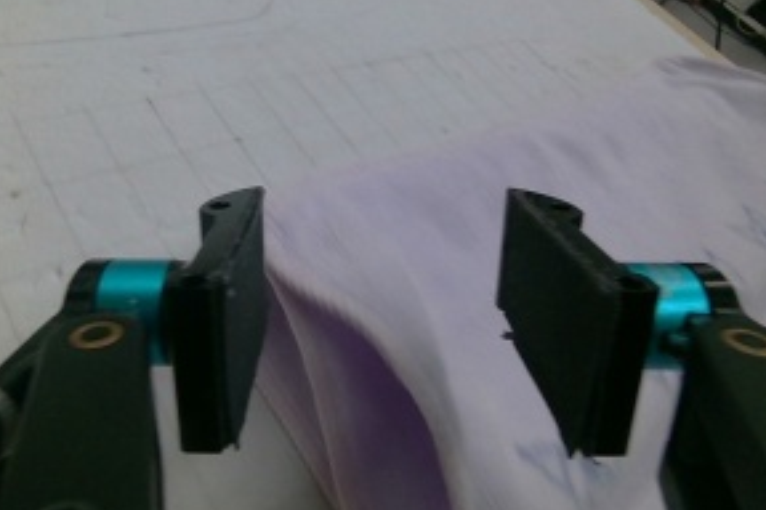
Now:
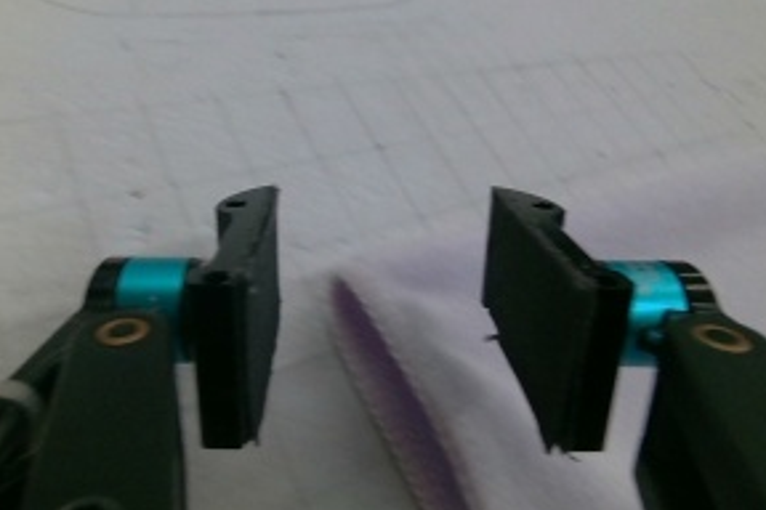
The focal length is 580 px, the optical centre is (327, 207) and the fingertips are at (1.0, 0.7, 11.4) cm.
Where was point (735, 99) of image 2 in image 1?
[569, 76]
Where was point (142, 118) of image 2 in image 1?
[16, 131]
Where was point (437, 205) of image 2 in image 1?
[291, 183]
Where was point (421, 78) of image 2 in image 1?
[278, 79]
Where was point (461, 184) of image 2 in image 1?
[314, 164]
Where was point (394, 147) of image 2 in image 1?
[252, 138]
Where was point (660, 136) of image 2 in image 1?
[499, 111]
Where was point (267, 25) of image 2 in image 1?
[133, 44]
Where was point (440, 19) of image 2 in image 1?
[296, 28]
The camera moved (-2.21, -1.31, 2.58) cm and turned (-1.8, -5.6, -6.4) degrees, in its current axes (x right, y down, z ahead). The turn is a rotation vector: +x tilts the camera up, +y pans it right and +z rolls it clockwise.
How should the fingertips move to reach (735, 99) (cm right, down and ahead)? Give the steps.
Match in image 1: (569, 76)
Lens distortion: small
Without the rotation = (569, 76) rotated by (1.8, 5.6, 6.4) degrees = (656, 83)
Shift in x = 656 - 735 = -79 px
Pixels from centre = 656 - 327 = 329 px
Depth = (focal length · move right - pixels from centre · move ahead) / shift = (580 · (-2.21) - 329 · 2.58) / (-79) = (-1281.8 - 848.82) / (-79) = -2130.62 / (-79) = 27.0 cm
Right of the camera ≈ 19.2 cm
Down from the camera ≈ -5.1 cm
Offset = (right, down, depth) - fingertips = (19.2, -5.1, 27.0) - (1.0, 0.7, 11.4) = (18.2, -5.8, 15.6) cm
Between the fingers? no
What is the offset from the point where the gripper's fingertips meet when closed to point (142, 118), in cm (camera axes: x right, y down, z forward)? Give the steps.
Match in image 1: (16, 131)
Lens distortion: small
Without the rotation = (16, 131) rotated by (1.8, 5.6, 6.4) degrees = (95, 86)
Shift in x = 95 - 142 = -47 px
Pixels from centre = 95 - 327 = -232 px
Depth = (focal length · move right - pixels from centre · move ahead) / shift = (580 · (-2.21) - (-232) · 2.58) / (-47) = (-1281.8 - (-598.56)) / (-47) = -683.24 / (-47) = 14.5 cm
Right of the camera = (x - centre x) · depth / focal length = (142 - 327) · 14.5 / 580 = -4.6 cm
Down from the camera = (y - centre y) · depth / focal length = (118 - 207) · 14.5 / 580 = -2.2 cm
Offset = (right, down, depth) - fingertips = (-4.6, -2.2, 14.5) - (1.0, 0.7, 11.4) = (-5.6, -2.9, 3.1) cm
Between the fingers? no
